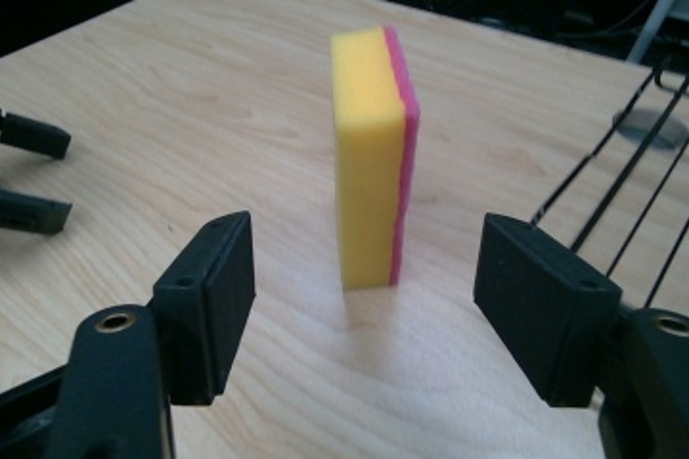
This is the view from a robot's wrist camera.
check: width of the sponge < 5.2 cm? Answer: Yes
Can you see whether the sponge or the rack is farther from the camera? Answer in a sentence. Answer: Ranking the sponge and the rack by depth, the farther comes out as the rack.
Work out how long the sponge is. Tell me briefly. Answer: The longest measurement of the sponge is around 12.4 cm.
